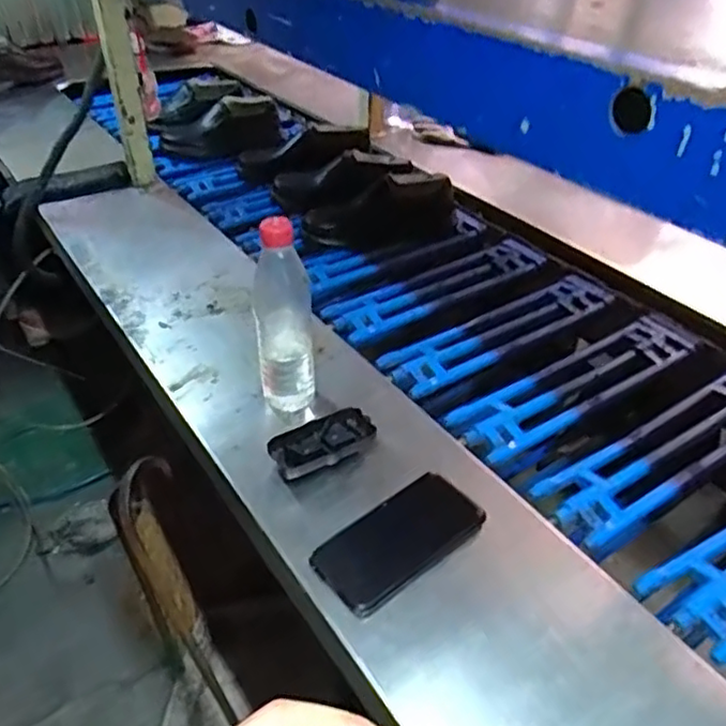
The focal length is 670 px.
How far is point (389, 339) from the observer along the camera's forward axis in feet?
3.191

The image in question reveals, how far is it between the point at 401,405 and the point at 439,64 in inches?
15.98

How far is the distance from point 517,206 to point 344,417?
830 millimetres

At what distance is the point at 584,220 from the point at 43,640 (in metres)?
1.436

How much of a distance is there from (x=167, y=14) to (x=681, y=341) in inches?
81.29

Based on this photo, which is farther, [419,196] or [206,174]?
[206,174]

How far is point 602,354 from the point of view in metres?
0.940

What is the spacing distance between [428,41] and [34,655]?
1460mm

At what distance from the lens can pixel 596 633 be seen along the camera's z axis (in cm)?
56.6

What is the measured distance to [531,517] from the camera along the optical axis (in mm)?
644

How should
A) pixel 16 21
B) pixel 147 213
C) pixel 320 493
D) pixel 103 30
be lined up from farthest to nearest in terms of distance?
pixel 16 21, pixel 147 213, pixel 103 30, pixel 320 493

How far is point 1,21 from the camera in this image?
2.305 metres

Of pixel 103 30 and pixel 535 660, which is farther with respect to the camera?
pixel 103 30

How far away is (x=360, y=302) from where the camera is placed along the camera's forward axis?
1038 millimetres

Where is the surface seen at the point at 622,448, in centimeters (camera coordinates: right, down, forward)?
(30.8, 10.1, 79.8)

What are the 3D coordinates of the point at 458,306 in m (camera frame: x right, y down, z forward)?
(0.148, -0.087, 1.041)

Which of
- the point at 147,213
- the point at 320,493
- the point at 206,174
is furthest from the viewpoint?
the point at 206,174

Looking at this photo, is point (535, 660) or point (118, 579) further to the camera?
point (118, 579)

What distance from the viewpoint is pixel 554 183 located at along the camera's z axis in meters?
1.346

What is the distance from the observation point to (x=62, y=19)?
236.4cm

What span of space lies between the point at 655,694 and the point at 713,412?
43.1cm

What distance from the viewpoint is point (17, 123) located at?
173.1 centimetres

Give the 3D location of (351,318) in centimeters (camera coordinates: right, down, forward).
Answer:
(-1.7, -6.6, 100.1)
